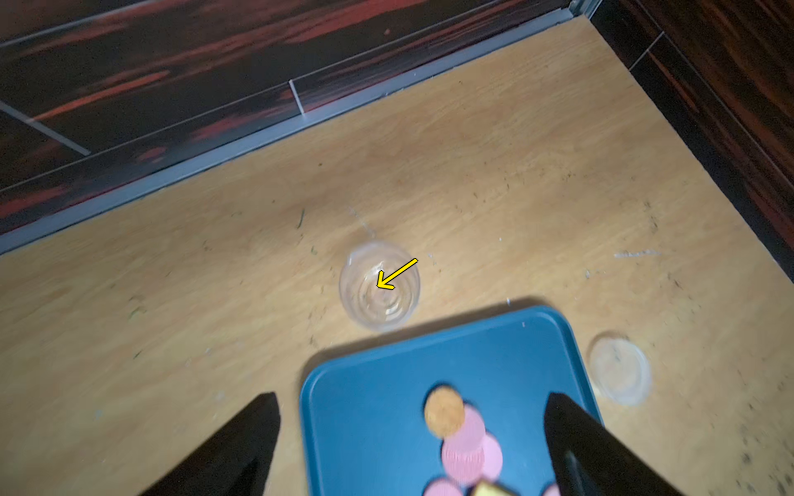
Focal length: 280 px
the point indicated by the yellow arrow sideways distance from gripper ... left 3.1cm
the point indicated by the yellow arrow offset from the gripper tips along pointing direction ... 21.1cm
